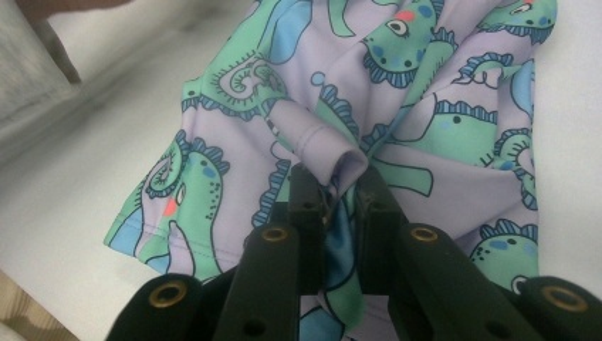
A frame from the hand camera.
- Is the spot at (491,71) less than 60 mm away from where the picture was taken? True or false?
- false
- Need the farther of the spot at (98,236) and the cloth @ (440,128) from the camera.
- the spot at (98,236)
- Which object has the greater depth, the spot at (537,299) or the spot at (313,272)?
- the spot at (313,272)
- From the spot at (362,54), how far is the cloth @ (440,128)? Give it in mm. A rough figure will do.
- 36 mm
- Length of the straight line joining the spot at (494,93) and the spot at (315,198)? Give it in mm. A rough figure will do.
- 73 mm
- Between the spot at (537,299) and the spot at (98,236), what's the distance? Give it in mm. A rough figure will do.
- 189 mm
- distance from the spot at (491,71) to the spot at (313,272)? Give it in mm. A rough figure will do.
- 92 mm
